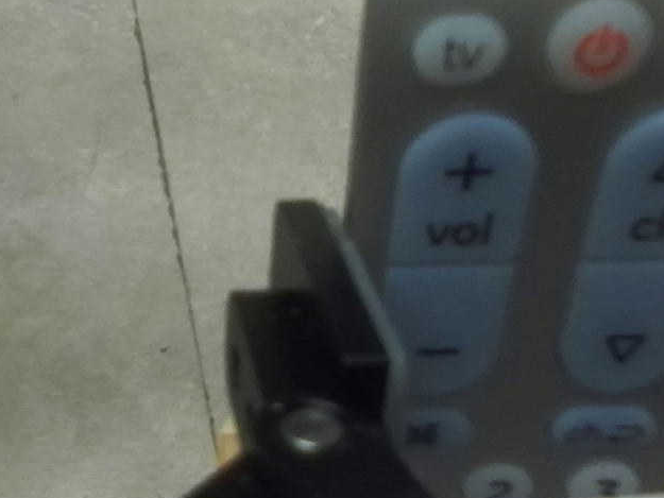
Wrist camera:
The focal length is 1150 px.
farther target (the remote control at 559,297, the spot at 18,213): the spot at 18,213
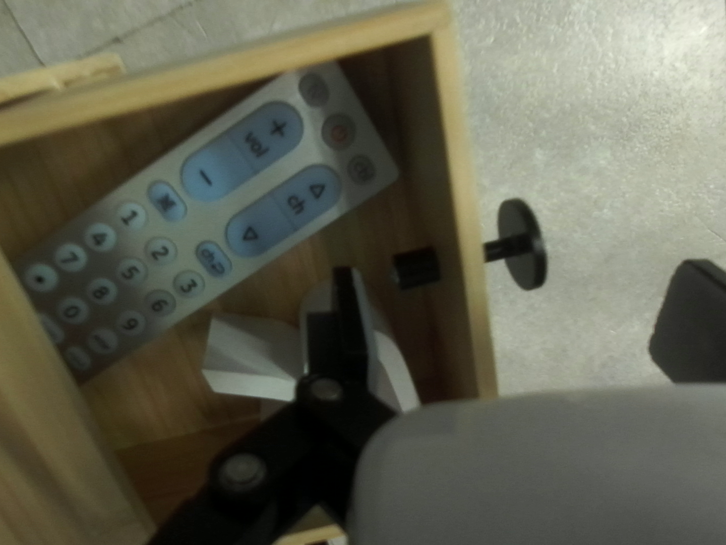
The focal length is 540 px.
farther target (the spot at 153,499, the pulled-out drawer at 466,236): the spot at 153,499
